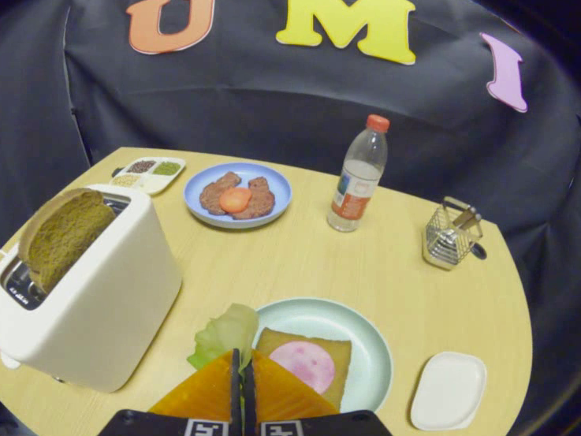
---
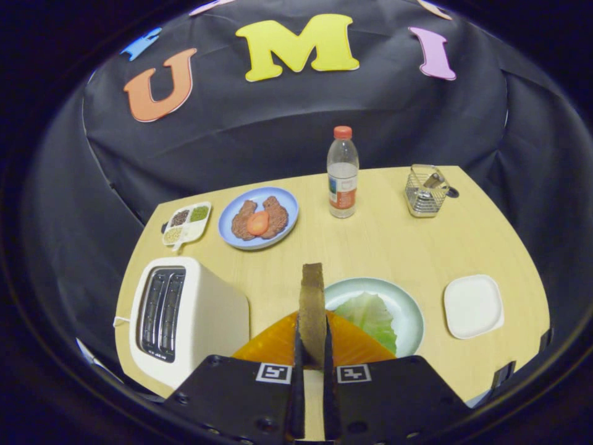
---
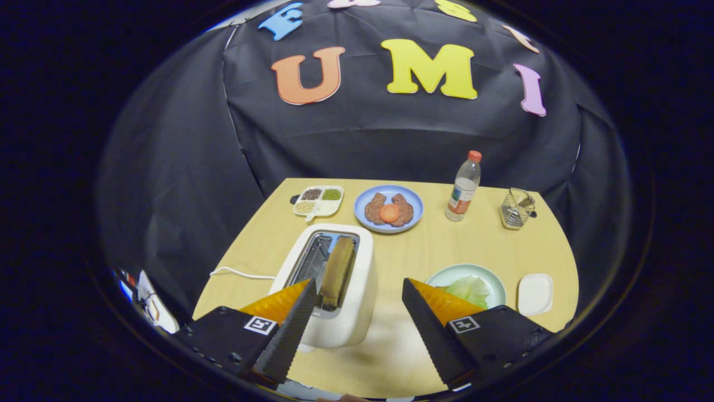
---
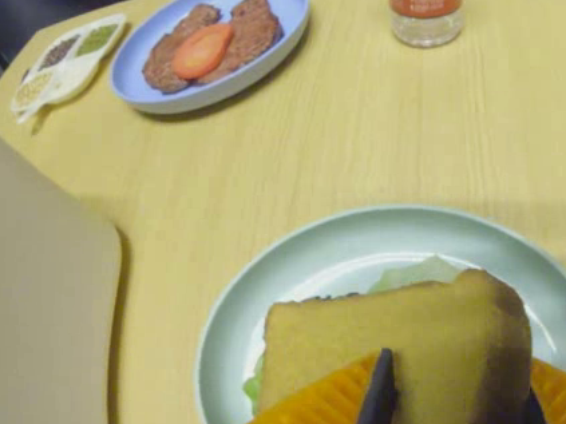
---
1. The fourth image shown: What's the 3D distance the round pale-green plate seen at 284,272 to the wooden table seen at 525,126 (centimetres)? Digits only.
19.5
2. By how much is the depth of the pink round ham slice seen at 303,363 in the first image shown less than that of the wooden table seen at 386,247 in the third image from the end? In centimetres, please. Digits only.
15.1
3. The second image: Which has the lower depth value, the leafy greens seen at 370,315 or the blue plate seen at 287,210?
leafy greens
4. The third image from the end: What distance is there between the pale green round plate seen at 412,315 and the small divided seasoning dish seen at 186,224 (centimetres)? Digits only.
57.0
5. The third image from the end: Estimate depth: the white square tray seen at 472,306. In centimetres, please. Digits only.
22.0
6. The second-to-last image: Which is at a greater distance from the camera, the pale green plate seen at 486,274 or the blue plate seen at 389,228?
blue plate
